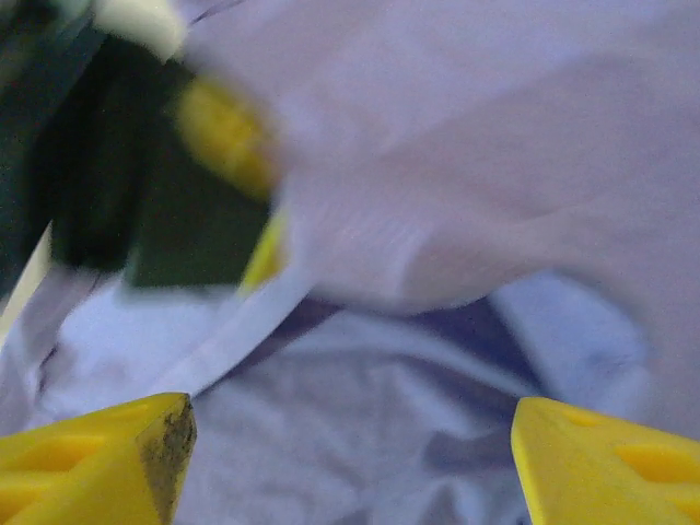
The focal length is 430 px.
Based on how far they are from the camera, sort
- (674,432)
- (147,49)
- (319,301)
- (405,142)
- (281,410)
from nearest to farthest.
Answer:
(147,49) → (674,432) → (281,410) → (319,301) → (405,142)

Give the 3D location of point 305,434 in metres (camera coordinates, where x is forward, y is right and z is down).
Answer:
(0.229, -0.023, 0.092)

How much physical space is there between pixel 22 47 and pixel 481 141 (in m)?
0.253

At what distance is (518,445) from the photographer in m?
0.092

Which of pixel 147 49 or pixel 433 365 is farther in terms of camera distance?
pixel 433 365

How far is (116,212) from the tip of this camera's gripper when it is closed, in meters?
0.082

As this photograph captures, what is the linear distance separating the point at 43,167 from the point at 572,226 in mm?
248

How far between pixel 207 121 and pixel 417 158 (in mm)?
197

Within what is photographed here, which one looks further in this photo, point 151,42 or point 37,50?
point 151,42

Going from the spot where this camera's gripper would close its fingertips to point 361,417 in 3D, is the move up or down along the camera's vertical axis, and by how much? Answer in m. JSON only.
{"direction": "down", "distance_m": 0.048}

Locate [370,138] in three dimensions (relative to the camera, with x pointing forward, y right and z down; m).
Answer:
(0.313, 0.016, -0.090)

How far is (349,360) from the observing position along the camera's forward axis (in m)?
0.241

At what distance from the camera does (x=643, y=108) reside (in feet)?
0.879

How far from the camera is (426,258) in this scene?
0.848 feet

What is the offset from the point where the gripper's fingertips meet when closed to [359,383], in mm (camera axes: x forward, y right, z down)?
(141, 5, 32)

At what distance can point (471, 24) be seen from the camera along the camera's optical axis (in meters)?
0.340

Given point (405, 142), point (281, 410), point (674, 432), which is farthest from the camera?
point (405, 142)

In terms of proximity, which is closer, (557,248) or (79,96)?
(79,96)

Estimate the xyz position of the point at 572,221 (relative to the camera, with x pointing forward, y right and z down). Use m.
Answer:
(0.246, 0.129, -0.024)

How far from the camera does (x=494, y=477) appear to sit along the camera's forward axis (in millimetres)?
199

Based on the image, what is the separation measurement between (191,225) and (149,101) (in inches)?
1.30

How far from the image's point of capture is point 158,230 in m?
0.114

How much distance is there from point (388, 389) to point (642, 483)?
17.4 cm

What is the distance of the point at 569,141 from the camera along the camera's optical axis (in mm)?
271

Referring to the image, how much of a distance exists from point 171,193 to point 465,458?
0.180m

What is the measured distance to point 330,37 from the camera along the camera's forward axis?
1.238 feet

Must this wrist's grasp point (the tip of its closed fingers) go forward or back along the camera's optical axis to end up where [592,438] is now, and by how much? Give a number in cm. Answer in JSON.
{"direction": "back", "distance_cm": 2.2}
